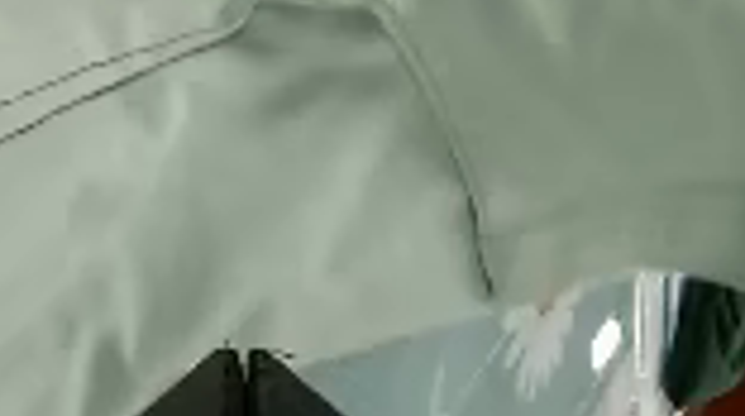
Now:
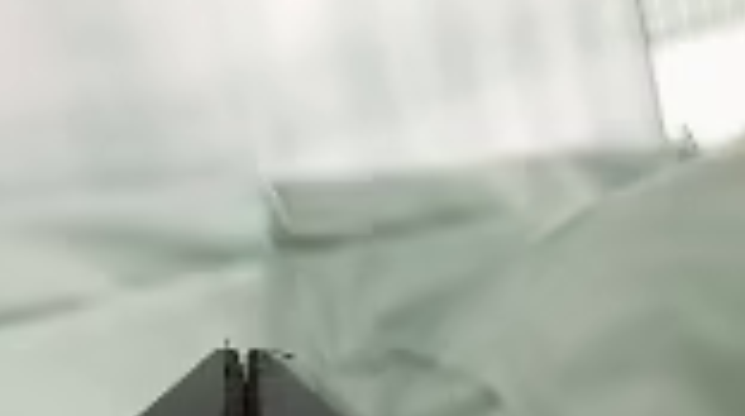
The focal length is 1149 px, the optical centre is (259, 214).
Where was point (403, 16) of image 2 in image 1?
out of view
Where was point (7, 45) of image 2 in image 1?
out of view
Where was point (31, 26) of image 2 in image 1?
out of view
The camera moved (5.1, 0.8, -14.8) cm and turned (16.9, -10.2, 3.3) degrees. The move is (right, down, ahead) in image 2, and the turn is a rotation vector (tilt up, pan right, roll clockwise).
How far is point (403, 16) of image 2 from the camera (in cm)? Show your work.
In image 1: out of view, so can't triangulate
Depth ≈ 54.7 cm
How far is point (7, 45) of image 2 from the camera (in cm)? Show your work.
In image 1: out of view, so can't triangulate
Depth ≈ 37.5 cm
